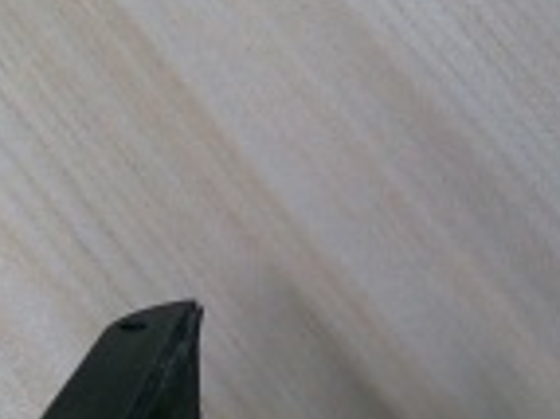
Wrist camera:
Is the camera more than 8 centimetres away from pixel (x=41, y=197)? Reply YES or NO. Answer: YES.
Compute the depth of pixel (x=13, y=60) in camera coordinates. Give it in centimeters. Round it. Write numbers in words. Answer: Fourteen centimetres.
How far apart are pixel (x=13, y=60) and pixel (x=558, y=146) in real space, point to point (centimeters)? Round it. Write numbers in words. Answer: Eight centimetres.
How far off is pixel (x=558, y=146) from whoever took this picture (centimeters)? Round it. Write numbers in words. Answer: Thirteen centimetres.
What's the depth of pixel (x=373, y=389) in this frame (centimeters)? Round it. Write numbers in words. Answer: Twelve centimetres.
